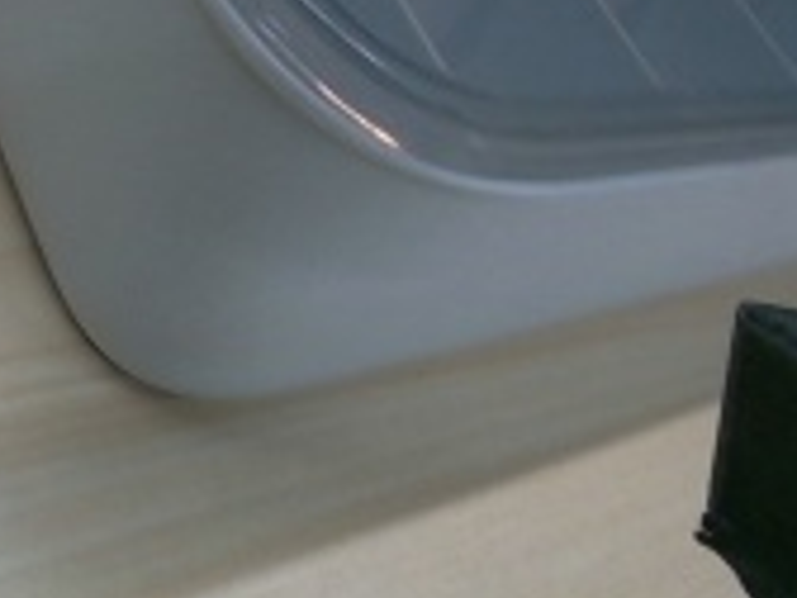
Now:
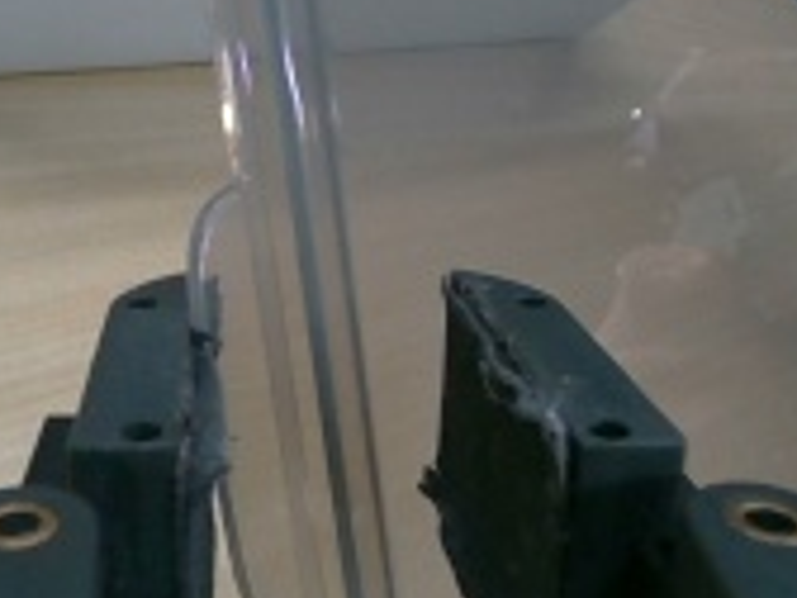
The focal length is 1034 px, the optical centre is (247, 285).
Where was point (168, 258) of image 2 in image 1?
[477, 581]
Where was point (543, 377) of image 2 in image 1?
on the gripper
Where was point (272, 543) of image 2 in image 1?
out of view
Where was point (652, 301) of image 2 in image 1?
out of view
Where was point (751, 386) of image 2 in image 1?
out of view
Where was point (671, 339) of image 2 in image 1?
out of view
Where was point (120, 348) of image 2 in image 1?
on the gripper
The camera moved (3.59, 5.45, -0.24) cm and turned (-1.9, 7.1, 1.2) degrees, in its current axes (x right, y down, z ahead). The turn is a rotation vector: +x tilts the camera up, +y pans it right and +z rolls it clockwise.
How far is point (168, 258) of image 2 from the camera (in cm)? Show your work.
Match in image 1: (477, 581)
Lens distortion: small
Corrected for the turn = (477, 581) rotated by (1.9, -7.1, -1.2) degrees = (350, 535)
Shift in y = 535 - 258 = 277 px
Pixels from centre = 535 - 285 = 250 px
Depth = (focal length · move down - pixels from centre · move ahead) / shift = (1034 · 5.45 - 250 · (-0.24)) / 277 = (5635.3 - (-60)) / 277 = 5695.3 / 277 = 20.6 cm
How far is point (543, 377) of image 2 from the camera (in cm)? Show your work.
Match in image 1: it moves with the camera, so can't triangulate
Depth by eye ≈ 8.4 cm
